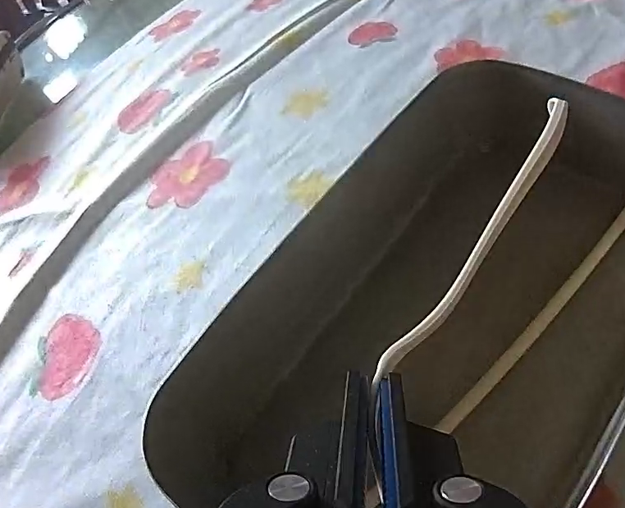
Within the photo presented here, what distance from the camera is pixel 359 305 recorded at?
20.9cm

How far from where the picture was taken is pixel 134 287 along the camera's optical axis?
257 mm

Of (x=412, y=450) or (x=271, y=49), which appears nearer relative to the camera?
(x=412, y=450)

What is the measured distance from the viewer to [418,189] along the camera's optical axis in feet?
0.73

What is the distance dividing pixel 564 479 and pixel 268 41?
0.34 meters

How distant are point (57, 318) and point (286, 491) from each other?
9.16 inches

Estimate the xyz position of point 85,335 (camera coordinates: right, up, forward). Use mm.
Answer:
(-122, -42, 248)

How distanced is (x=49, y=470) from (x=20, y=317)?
0.348 ft

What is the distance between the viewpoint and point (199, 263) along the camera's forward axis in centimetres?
25.2

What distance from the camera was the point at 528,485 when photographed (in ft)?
0.49

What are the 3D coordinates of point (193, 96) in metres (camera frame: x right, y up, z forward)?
(-0.089, 0.114, 0.350)

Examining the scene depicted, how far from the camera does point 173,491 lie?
0.447ft

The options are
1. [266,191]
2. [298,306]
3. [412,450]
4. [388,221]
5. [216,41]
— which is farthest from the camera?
[216,41]

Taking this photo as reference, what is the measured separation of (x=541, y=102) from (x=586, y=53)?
0.381 feet

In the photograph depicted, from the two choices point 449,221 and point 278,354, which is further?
point 449,221

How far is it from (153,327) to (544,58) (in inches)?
10.66

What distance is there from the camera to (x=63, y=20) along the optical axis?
615 mm

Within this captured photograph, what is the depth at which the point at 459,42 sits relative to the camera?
0.30 m

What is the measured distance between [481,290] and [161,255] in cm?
16.4

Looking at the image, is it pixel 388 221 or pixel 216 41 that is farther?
pixel 216 41

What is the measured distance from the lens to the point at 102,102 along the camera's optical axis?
1.299 ft

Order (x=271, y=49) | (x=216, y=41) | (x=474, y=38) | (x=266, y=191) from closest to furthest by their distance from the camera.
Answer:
(x=266, y=191)
(x=474, y=38)
(x=271, y=49)
(x=216, y=41)

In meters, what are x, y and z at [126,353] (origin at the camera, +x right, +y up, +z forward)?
(-0.092, -0.048, 0.233)
